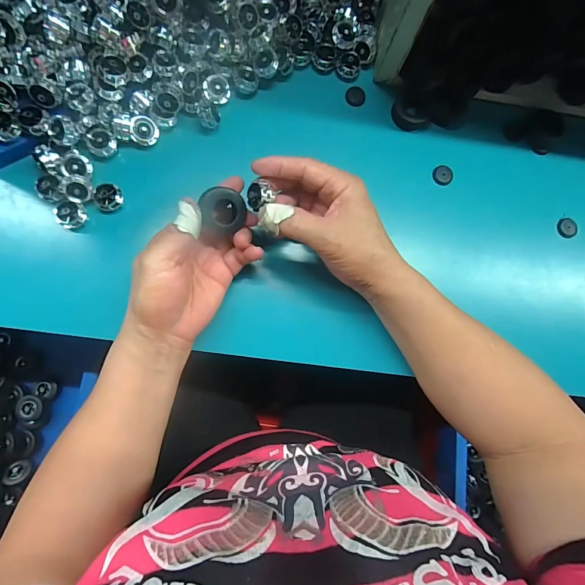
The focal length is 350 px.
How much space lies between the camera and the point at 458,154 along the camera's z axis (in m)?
0.378

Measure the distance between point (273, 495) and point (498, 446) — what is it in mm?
180

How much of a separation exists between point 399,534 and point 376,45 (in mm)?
435

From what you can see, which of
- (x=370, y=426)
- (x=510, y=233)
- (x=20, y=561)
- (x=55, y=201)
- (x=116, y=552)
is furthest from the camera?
(x=370, y=426)

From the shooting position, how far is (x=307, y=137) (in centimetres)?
38.1

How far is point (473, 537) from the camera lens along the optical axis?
0.227m

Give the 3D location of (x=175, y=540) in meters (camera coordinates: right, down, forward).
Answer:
(-0.072, 0.153, 0.215)

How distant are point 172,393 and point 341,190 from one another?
0.724 ft

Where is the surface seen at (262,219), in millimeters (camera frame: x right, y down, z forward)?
(-23, -56, 269)

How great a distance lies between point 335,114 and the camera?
1.232ft

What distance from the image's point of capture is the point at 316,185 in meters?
0.279

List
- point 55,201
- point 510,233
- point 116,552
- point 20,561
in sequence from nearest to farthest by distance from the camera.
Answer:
point 116,552 < point 20,561 < point 55,201 < point 510,233

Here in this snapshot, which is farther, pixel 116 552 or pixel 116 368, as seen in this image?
pixel 116 368

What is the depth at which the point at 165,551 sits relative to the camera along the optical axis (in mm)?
210

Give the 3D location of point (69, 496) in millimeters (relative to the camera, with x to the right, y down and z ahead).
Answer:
(-161, 147, 252)

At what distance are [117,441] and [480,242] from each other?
15.14 inches

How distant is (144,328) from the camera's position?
26.3cm

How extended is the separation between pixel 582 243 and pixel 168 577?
0.480 metres

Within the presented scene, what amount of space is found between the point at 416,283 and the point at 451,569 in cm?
18.3

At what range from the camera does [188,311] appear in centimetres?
28.5

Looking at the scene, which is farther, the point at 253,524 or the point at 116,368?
the point at 116,368

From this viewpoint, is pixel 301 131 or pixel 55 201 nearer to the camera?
pixel 55 201

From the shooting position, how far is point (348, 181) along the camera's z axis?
0.273 m
